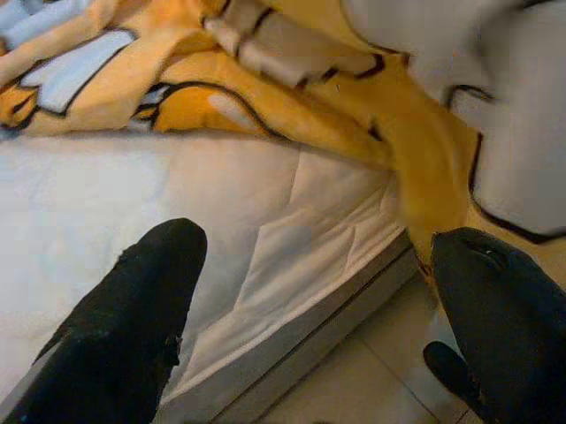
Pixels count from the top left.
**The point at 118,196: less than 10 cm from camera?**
no

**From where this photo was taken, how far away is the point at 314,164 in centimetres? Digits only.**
33.6

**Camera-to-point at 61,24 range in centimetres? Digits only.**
36.5

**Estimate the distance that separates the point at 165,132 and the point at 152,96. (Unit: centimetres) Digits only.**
3.6

